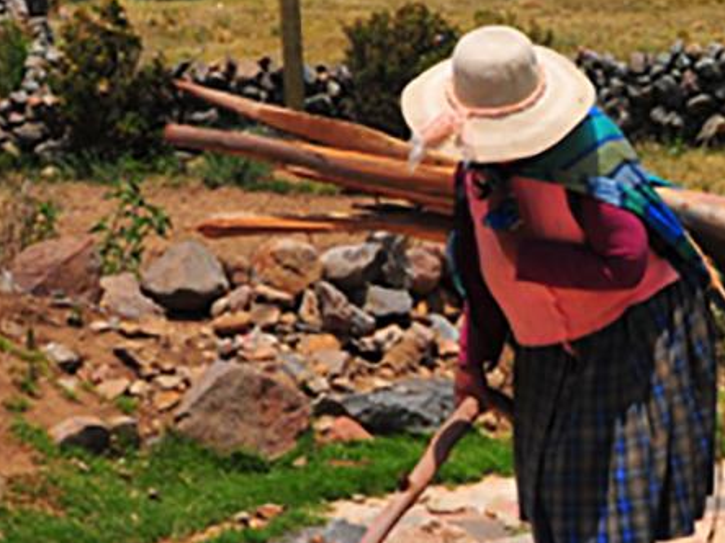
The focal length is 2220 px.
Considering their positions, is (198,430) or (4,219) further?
(4,219)

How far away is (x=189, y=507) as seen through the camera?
8.62 meters

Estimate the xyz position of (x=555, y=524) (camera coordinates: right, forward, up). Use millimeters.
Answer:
(567, 6514, -746)

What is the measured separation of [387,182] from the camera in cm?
753

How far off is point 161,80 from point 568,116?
1147cm

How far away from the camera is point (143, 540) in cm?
825

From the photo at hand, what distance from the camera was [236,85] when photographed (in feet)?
63.7

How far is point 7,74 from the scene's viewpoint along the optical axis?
20.7 metres

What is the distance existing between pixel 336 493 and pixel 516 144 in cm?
306

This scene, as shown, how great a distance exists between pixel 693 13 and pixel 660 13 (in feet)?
1.27

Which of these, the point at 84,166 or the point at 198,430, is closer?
the point at 198,430

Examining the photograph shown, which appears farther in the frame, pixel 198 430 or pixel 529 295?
pixel 198 430

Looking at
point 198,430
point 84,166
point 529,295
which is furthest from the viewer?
point 84,166

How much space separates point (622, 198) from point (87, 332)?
4.43 metres

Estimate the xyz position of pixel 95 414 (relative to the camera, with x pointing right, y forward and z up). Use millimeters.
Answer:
(-1089, 9336, -593)

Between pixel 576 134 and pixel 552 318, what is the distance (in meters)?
0.53

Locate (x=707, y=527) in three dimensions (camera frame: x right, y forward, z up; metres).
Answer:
(1.38, 8.81, -1.03)

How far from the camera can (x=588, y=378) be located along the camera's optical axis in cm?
645

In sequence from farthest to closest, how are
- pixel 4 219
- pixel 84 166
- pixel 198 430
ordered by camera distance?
pixel 84 166
pixel 4 219
pixel 198 430

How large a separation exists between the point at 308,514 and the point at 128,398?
4.26 ft

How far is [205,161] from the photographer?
1659 cm

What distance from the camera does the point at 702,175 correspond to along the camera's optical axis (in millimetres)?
17276

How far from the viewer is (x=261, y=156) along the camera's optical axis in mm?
7582
